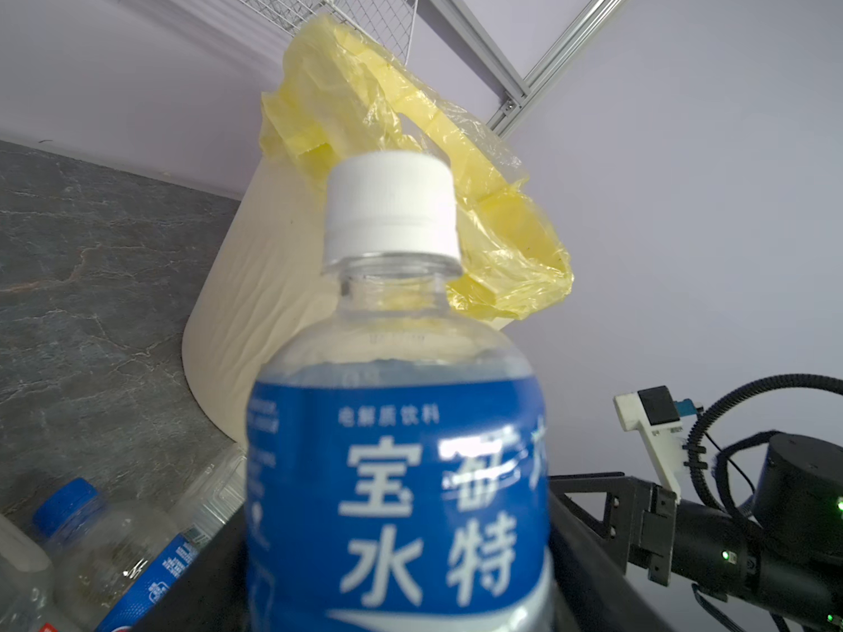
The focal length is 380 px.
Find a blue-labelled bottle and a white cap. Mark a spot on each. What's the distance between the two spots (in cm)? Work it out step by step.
Blue-labelled bottle: at (119, 550), depth ≈ 22.2 cm
White cap: at (405, 222), depth ≈ 8.3 cm
Gap in the image plane ≈ 22.5 cm
Depth gap = 22.2 − 8.3 = 13.9 cm
Straight-line distance = √(gap in the image plane² + depth gap²) = √(22.5² + 13.9²) = 26.4 cm
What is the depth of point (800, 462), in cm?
25.7
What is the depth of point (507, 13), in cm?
61.0
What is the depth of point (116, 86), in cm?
43.5
